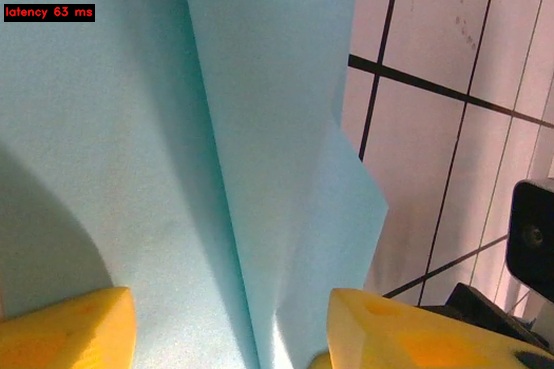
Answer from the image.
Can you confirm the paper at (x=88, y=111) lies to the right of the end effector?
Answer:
no
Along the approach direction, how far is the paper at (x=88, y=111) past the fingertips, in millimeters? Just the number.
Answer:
6
